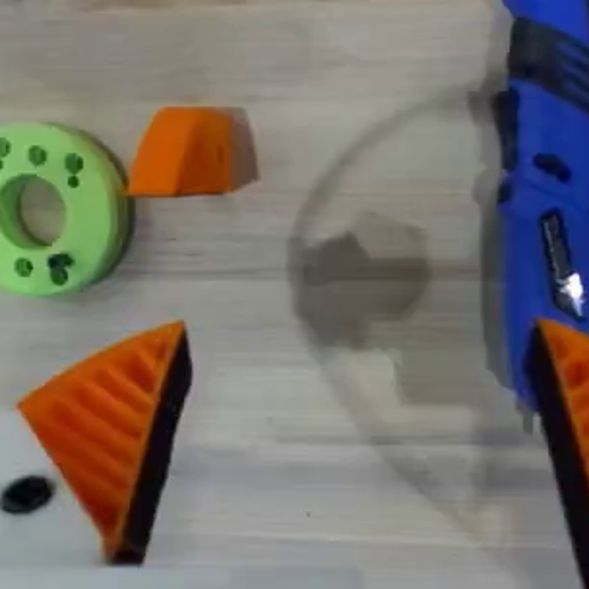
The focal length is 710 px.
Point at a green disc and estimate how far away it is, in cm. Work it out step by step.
Position in the image: (22, 152)
Edges: (39, 124), (39, 295)
Size in the image = 295 - 124 = 171 px
Real size ≈ 8.6 cm
Distance from the camera = focal length * real size / size in the image = 710 * 8.6 / 171 = 35.7 cm
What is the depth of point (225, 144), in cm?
35.1
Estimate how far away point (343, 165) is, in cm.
35.8
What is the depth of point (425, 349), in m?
0.37
